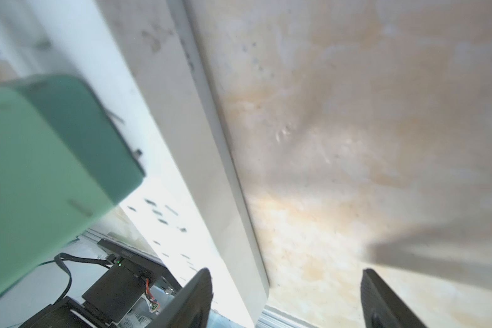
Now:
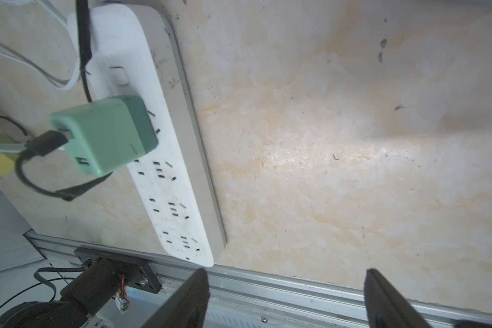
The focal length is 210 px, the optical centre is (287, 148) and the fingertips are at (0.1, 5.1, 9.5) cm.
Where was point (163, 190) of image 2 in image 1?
[169, 236]
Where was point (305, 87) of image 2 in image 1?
out of view
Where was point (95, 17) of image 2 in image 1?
out of view
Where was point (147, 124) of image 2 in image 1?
[113, 140]
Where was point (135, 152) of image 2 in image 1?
[87, 212]
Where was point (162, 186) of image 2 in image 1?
[166, 231]
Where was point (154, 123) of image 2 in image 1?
[126, 136]
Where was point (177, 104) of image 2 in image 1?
[171, 89]
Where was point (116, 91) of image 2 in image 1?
[37, 63]
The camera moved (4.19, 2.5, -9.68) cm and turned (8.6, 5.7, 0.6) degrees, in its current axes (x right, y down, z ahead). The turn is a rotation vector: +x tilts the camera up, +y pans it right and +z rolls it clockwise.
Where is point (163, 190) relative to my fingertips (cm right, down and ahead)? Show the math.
Same point in image 1: (169, 236)
Lens distortion: small
With the camera's turn undone = (169, 236) rotated by (-8.6, -5.7, -0.6) degrees = (129, 285)
Shift in y = 285 - 190 = 95 px
Pixels from centre = 285 - 148 = 137 px
Depth = (focal length · move down - pixels from centre · move ahead) / shift = (210 · 2.5 - 137 · (-9.68)) / 95 = (525 - (-1326.16)) / 95 = 1851.16 / 95 = 19.5 cm
Right of the camera ≈ -11.5 cm
Down from the camera ≈ 3.6 cm
From the fingertips = (right, down, depth) - fingertips = (-11.5, 3.6, 19.5) - (0.1, 5.1, 9.5) = (-11.6, -1.5, 10.0) cm
Between the fingers? no
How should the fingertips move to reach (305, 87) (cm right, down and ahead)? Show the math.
Same point in image 1: out of view, so can't triangulate
Estimated depth ≈ 13.9 cm
Right of the camera ≈ 1.2 cm
Down from the camera ≈ -3.8 cm
From the fingertips = (right, down, depth) - fingertips = (1.2, -3.8, 13.9) - (0.1, 5.1, 9.5) = (1.1, -8.9, 4.4) cm
Between the fingers? no
